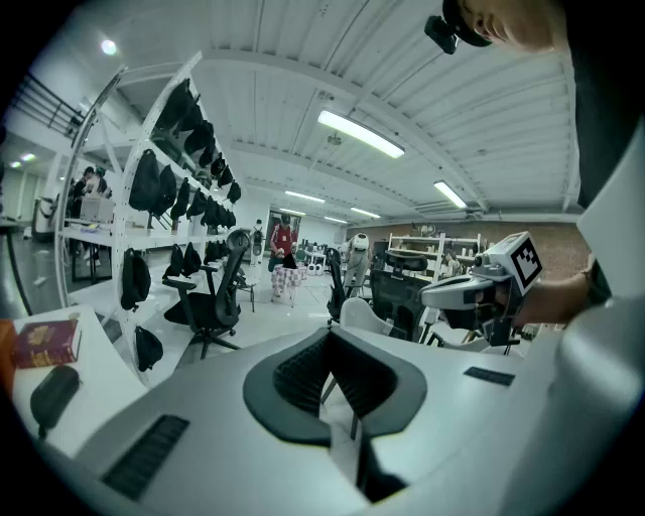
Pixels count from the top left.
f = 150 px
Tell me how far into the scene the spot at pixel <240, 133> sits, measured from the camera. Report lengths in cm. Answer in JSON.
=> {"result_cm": 215.0}
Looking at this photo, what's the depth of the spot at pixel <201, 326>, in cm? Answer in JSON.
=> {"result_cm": 87.8}
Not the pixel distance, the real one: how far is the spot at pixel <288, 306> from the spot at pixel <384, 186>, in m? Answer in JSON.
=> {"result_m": 3.716}
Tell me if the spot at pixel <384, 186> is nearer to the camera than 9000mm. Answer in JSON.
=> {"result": true}
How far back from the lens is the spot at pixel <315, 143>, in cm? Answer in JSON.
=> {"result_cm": 242.0}
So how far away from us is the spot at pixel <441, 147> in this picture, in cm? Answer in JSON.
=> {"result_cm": 170.4}
